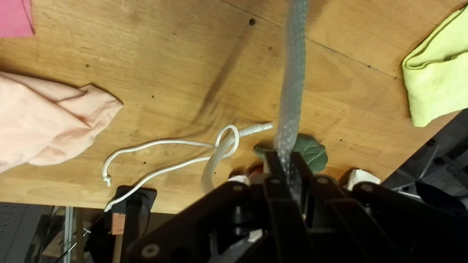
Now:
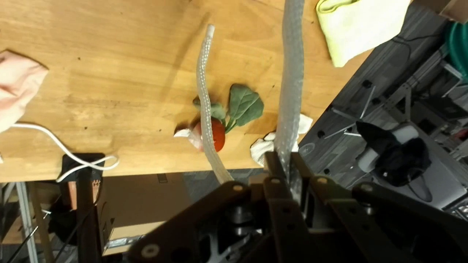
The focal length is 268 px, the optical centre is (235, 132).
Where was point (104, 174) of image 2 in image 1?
[152, 210]
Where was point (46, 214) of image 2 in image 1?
[86, 232]
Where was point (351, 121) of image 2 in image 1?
[408, 180]
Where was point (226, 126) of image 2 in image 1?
hidden
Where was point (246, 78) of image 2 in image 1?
[313, 129]
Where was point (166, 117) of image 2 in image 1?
[224, 161]
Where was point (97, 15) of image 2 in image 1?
[178, 57]
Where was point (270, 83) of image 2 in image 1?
[338, 136]
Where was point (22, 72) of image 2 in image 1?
[100, 105]
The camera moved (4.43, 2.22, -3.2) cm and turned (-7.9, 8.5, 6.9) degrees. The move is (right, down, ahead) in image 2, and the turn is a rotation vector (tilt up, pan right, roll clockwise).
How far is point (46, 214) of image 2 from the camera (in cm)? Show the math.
Match in image 1: (86, 232)
Lens distortion: small
With the camera's turn undone = (86, 232) rotated by (7.9, -8.5, -6.9) degrees = (50, 219)
Shift in y = 219 - 214 = 5 px, too small to triangulate
Depth: about 165.2 cm
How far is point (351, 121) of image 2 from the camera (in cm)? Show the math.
Match in image 1: (408, 180)
Lens distortion: small
With the camera's turn undone = (408, 180) rotated by (7.9, -8.5, -6.9) degrees = (357, 123)
Shift in x = 357 - 351 = 6 px, too small to triangulate
Depth: about 275.8 cm
